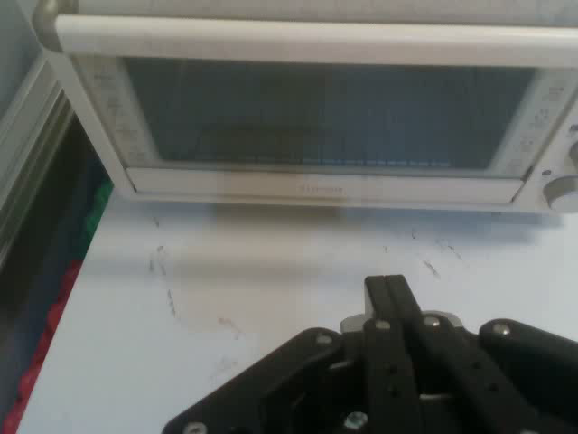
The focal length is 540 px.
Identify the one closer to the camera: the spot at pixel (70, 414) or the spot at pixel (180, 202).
spot at pixel (70, 414)

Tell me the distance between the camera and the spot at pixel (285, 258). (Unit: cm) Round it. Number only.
58

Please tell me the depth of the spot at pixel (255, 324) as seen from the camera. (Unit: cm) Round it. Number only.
55

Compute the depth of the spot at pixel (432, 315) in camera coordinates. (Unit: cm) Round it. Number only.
14

